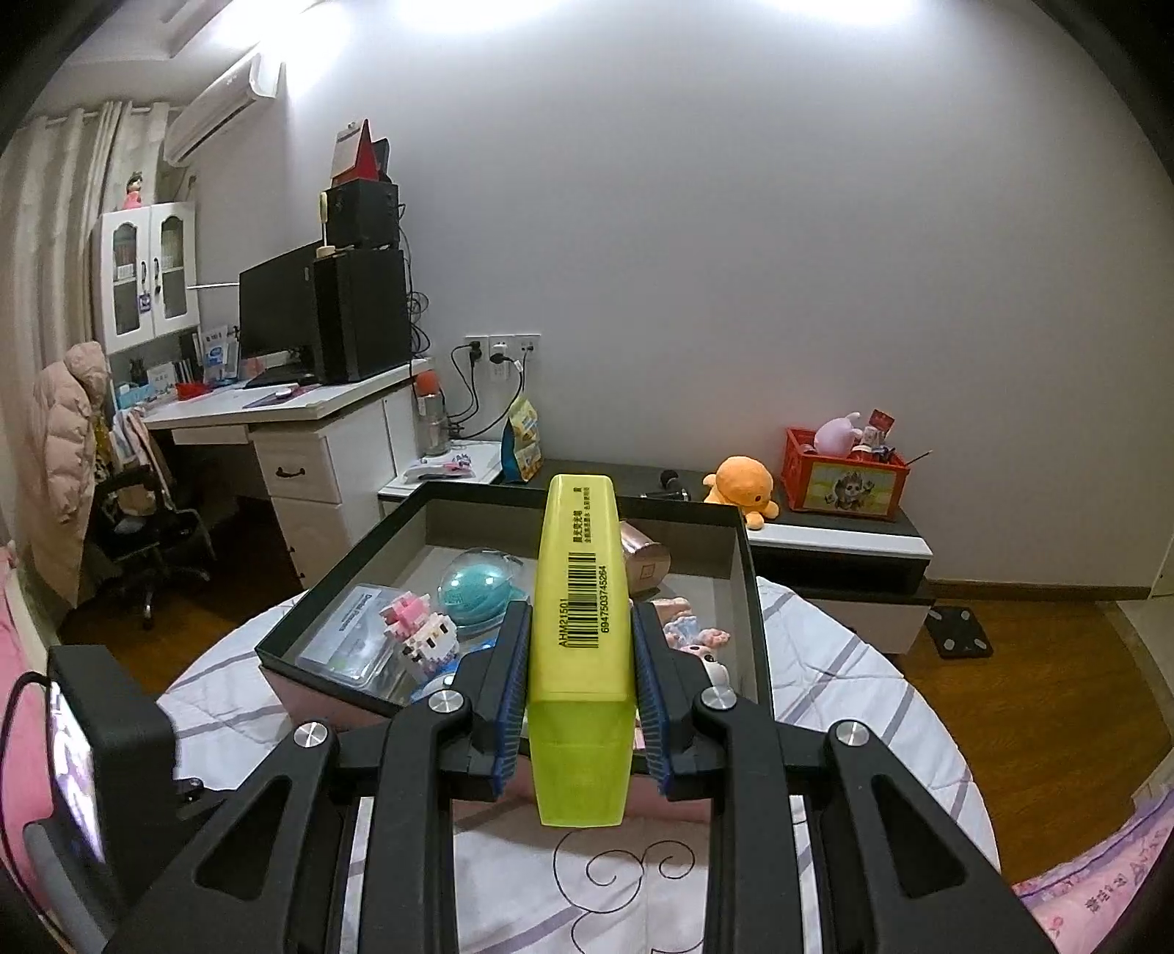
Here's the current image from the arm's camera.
Would the orange plush @ (743,485) need a longer hook than the yellow highlighter @ (580,704) to pull it in to the camera?
yes
If this image were projected onto a see-through screen, is the red crate @ (825,485) on the right or left for viewers behind the screen?
left
For which would a laser rangefinder at the camera measure a shorter light flight time: the yellow highlighter @ (580,704) or the orange plush @ (743,485)?
the yellow highlighter
